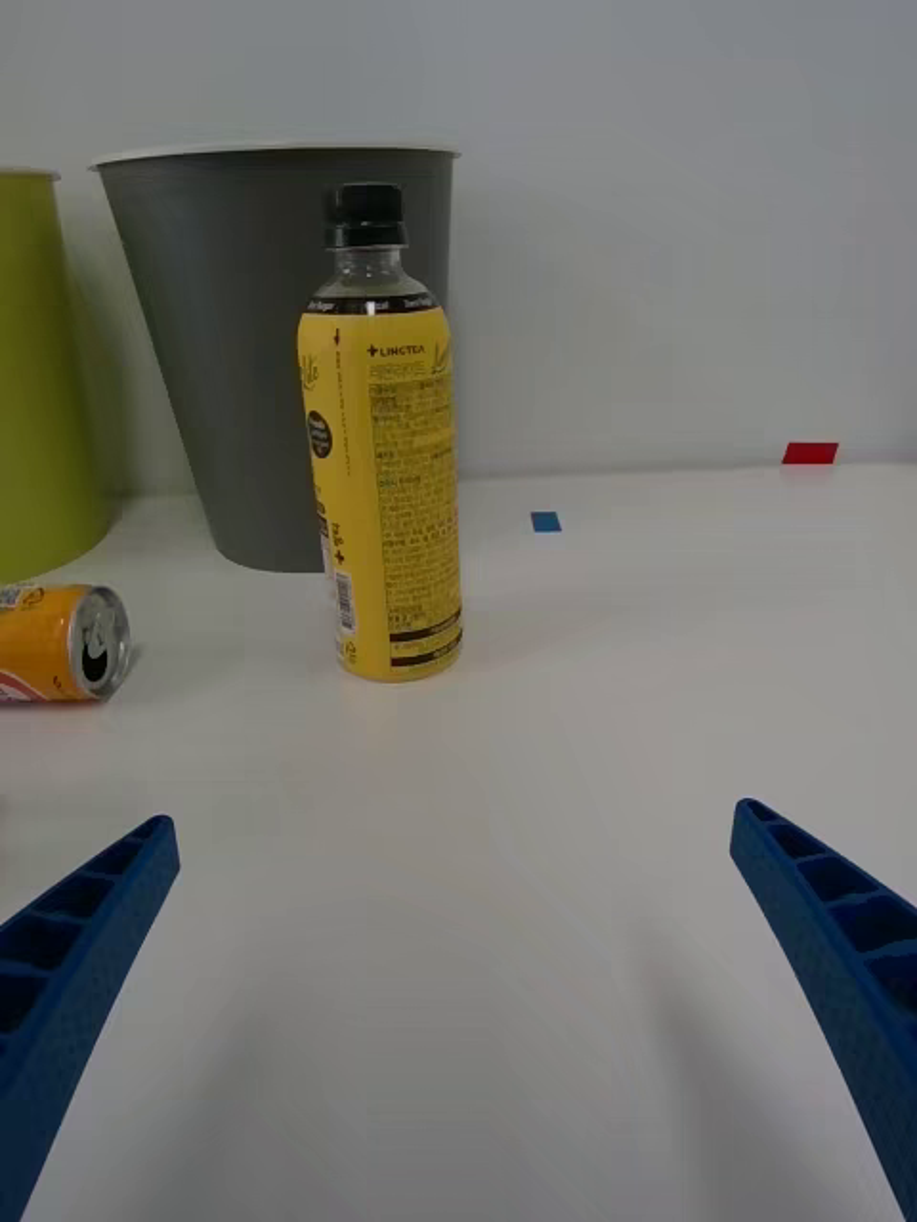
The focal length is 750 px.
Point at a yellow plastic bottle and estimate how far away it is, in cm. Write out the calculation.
Position in the image: (383, 449)
Edge pixels: (367, 183), (389, 681)
Apparent span = √((389 − 367)² + (681 − 183)²) = 498 px
Physical span ≈ 20.6 cm
Distance from the camera = focal length × physical span / apparent span = 750 × 20.6 / 498 = 31.0 cm
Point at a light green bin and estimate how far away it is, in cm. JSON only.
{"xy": [41, 375], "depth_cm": 45.4}
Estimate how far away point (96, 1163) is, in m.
0.177
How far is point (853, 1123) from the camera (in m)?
0.179
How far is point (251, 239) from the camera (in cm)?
36.4
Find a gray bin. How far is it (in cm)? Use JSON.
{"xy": [249, 323], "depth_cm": 38.8}
